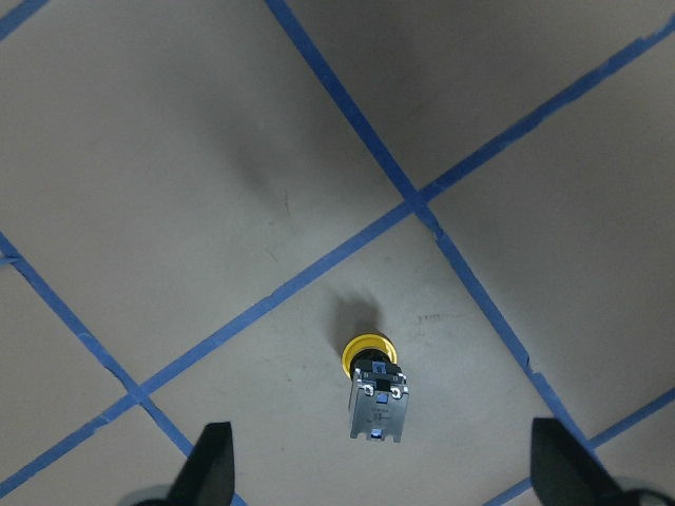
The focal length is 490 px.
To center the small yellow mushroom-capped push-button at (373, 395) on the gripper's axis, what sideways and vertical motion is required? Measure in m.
right by 0.006 m; down by 0.037 m
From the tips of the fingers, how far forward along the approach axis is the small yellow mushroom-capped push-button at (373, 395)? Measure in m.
about 0.116 m
